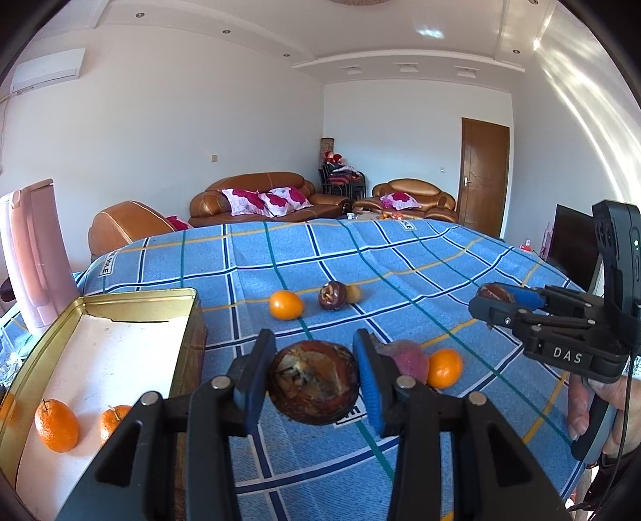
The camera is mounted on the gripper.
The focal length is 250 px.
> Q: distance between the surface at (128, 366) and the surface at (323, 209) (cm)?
308.6 cm.
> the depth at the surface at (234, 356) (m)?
0.229 m.
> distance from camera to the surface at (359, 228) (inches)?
19.0 in.
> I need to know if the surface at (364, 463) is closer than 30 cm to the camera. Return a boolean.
True
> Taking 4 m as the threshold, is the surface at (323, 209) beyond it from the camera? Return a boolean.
False
